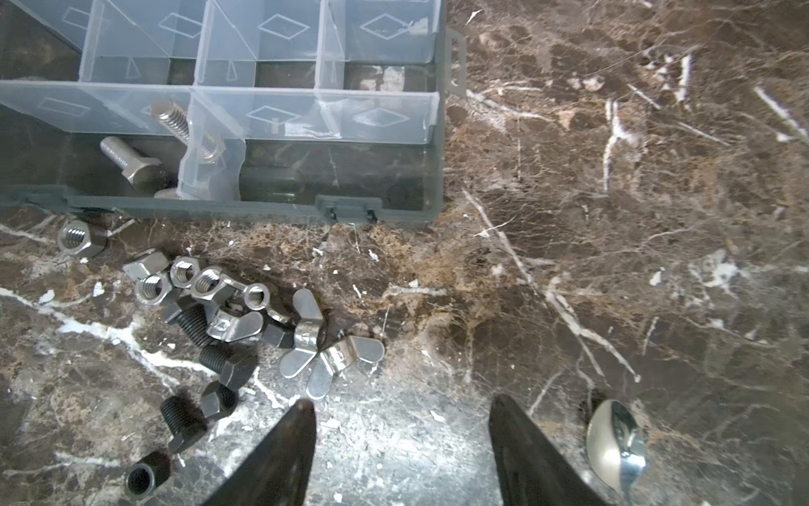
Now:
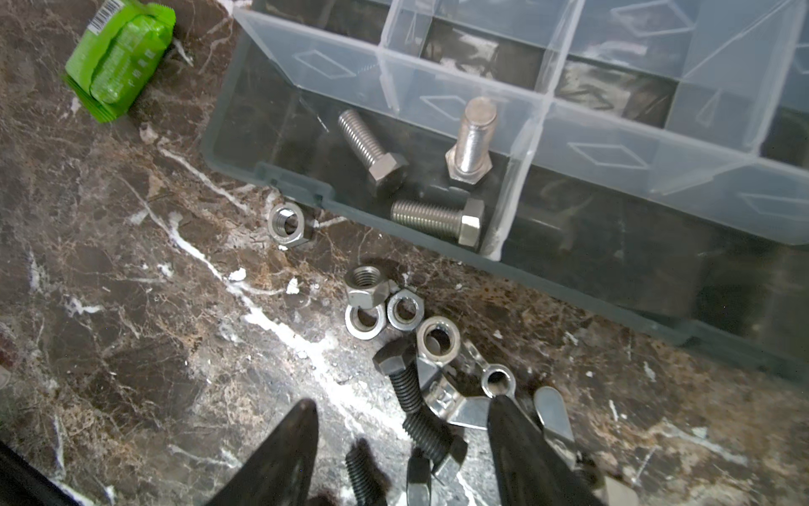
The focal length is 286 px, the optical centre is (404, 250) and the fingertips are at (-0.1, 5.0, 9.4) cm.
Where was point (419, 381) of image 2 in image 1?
[207, 321]
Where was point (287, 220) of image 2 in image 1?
[79, 236]
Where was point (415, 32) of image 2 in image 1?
[142, 69]
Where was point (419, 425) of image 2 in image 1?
[208, 353]
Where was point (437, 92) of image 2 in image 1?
[144, 103]
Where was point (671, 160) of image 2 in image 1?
[298, 107]
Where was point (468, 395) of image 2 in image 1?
[240, 316]
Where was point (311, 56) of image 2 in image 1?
[48, 102]
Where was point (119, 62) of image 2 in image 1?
out of view
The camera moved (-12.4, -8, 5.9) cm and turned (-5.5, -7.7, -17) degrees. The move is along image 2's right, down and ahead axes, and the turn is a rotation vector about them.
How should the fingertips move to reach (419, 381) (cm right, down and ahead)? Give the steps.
In image 1: (207, 321)
Lens distortion: small
Without the rotation = (207, 321) rotated by (5.5, 7.7, 17) degrees = (253, 239)
Disparity in x = 253 − 419 = -166 px
Pixels from centre = 253 − 404 = -151 px
Depth = (focal length × move right − pixels from centre × move ahead) ÷ disparity = (286 × (-12.4) − (-151) × 5.9) ÷ (-166) = (-3546.4 − (-890.9)) ÷ (-166) = -2655.5 ÷ (-166) = 16.0 cm
Right of the camera ≈ 0.9 cm
Down from the camera ≈ 6.9 cm
Offset = (right, down, depth) − fingertips = (0.9, 6.9, 16.0) − (-0.1, 5.0, 9.4) = (1.0, 1.9, 6.6) cm
Between the fingers? no
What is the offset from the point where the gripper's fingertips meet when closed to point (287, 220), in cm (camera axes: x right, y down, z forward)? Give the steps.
In image 1: (79, 236)
Lens distortion: small
Without the rotation = (79, 236) rotated by (5.5, 7.7, 17) degrees = (169, 132)
Disparity in x = 169 − 287 = -118 px
Pixels from centre = 169 − 404 = -235 px
Depth = (focal length × move right − pixels from centre × move ahead) ÷ disparity = (286 × (-12.4) − (-235) × 5.9) ÷ (-118) = (-3546.4 − (-1386.5)) ÷ (-118) = -2159.9 ÷ (-118) = 18.3 cm
Right of the camera = (x − centre x) × depth ÷ focal length = (287 − 404) × 18.3 ÷ 286 = -7.5 cm
Down from the camera = (y − centre y) × depth ÷ focal length = (220 − 250) × 18.3 ÷ 286 = -1.9 cm
Offset = (right, down, depth) − fingertips = (-7.5, -1.9, 18.3) − (-0.1, 5.0, 9.4) = (-7.4, -6.9, 8.9) cm
Between the fingers? no
